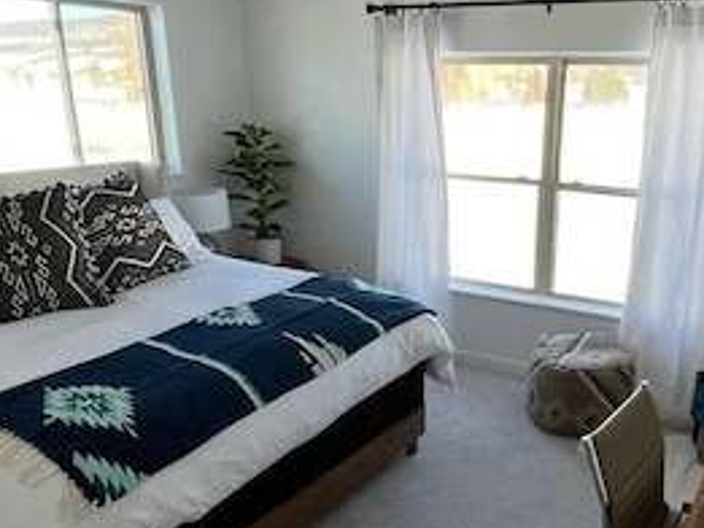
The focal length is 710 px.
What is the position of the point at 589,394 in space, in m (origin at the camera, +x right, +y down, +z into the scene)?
(1.12, 0.61, 3.12)

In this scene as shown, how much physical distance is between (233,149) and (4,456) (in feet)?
10.0

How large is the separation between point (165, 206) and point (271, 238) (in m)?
0.98

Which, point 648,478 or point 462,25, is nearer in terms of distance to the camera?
point 648,478

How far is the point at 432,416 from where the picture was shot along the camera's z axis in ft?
11.5

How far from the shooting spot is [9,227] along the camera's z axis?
117 inches

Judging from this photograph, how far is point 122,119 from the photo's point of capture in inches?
169

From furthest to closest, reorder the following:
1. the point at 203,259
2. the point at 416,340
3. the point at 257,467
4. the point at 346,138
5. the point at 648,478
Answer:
the point at 346,138, the point at 203,259, the point at 416,340, the point at 257,467, the point at 648,478

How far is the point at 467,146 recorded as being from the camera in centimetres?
410

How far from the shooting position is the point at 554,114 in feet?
12.2

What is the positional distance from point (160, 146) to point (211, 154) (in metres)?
0.29

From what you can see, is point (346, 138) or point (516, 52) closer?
point (516, 52)

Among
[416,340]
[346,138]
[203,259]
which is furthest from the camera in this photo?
[346,138]

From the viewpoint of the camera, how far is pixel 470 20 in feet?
12.4

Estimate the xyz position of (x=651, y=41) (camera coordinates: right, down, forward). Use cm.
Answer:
(140, -102, 320)

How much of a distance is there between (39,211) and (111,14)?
1.55m

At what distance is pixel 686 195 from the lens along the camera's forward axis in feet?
10.3

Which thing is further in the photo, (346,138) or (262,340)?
(346,138)

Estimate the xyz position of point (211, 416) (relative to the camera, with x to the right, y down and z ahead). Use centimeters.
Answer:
(-38, 45, 210)

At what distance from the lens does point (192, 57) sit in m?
4.41

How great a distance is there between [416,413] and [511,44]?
1949mm

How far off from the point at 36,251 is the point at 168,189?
120cm

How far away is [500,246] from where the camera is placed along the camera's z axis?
162 inches
